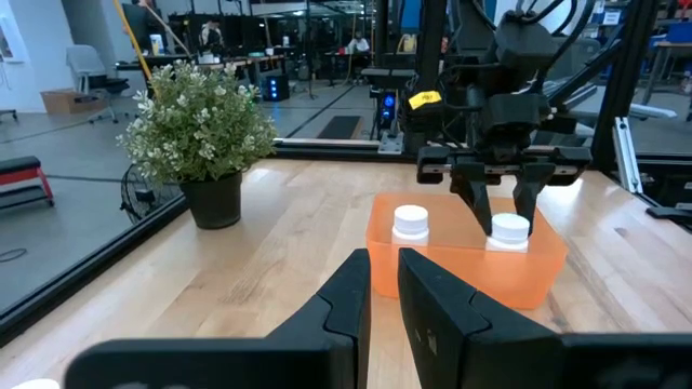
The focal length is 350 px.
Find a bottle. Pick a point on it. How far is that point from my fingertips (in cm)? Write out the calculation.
Where the fingertips would meet: pixel (381, 259), depth ≈ 11.0 cm
Bottle: pixel (508, 239), depth ≈ 33.8 cm
Ahead = object depth - fingertip depth = 33.8 - 11.0 = 22.8 cm
Right of the fingertips ≈ 14.5 cm
Down from the fingertips ≈ 2.0 cm
Total distance = sqrt(ahead^2 + right^2 + down^2) = sqrt(22.8^2 + 14.5^2 + 2.0^2) = 27.1 cm
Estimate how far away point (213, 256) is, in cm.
42.3
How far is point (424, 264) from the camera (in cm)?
9.1
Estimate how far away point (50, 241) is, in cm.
182.3
